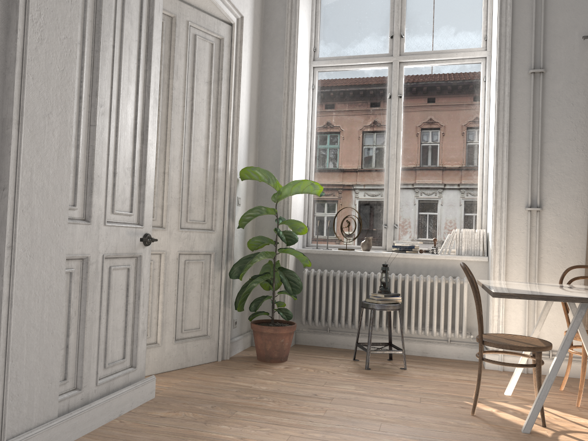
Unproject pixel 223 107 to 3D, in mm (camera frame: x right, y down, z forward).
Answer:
(-583, -972, 4222)

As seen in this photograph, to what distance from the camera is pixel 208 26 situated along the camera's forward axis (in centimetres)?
408

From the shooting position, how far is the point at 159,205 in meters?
3.76

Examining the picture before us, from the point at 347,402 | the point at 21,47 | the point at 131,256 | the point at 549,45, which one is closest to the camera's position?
the point at 21,47

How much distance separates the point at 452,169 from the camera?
4933 mm

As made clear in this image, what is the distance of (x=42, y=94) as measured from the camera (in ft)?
7.40

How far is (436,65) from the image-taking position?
5015 mm

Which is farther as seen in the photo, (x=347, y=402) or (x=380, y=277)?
(x=380, y=277)

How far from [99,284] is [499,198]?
3265 millimetres

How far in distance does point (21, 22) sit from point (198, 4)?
2070 mm

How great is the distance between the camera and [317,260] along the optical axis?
198 inches

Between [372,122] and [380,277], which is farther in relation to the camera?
[372,122]

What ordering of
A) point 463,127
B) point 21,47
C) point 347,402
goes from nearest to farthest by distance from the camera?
point 21,47 → point 347,402 → point 463,127

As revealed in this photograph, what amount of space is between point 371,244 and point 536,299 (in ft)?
7.50

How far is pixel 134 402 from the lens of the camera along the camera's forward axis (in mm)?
2967

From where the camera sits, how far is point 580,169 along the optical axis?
417 cm

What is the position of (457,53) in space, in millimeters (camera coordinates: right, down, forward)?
(1585, -1655, 4923)

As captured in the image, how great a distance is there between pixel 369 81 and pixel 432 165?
1.08 meters

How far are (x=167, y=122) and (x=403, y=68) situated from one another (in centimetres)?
254

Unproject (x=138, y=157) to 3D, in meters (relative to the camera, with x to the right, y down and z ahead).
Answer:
(-0.94, -0.41, 3.06)

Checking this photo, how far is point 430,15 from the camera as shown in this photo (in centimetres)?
505

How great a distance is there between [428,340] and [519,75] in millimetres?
2466

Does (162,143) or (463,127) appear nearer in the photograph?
(162,143)
